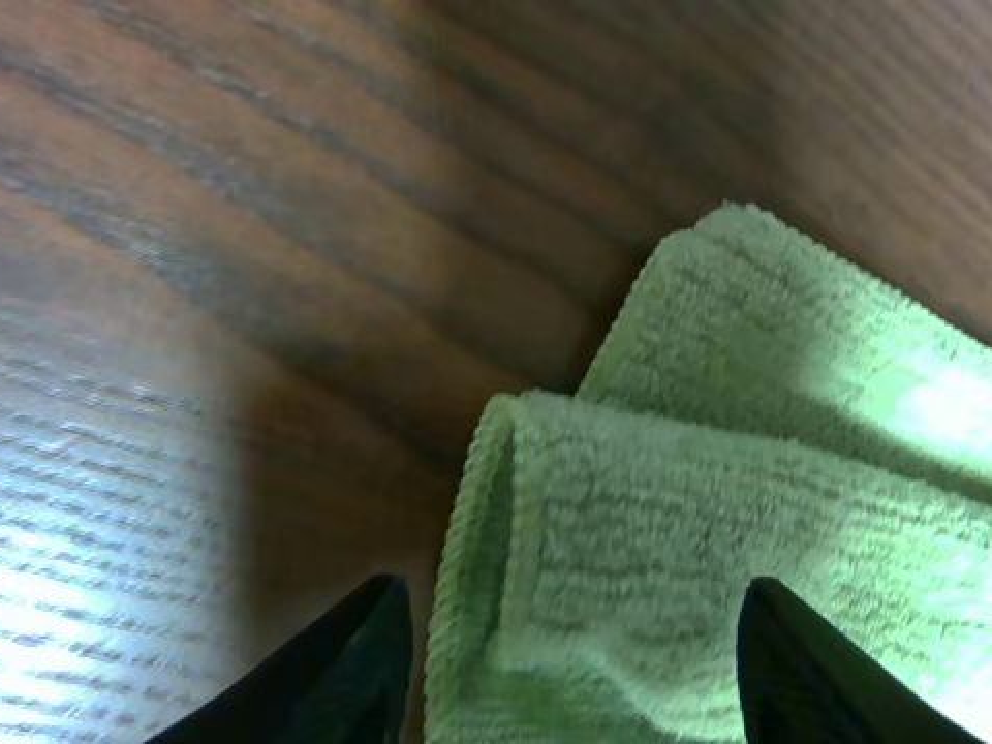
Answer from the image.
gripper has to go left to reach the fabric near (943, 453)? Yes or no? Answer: No.
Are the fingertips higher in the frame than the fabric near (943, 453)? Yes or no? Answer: No.
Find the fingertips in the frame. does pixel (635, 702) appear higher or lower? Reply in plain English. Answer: In the frame, pixel (635, 702) appears lower than the fingertips.
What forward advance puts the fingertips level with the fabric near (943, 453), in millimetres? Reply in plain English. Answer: Moving straight along its axis, the tool tip reaches the level of the fabric near (943, 453) after 54 millimetres.
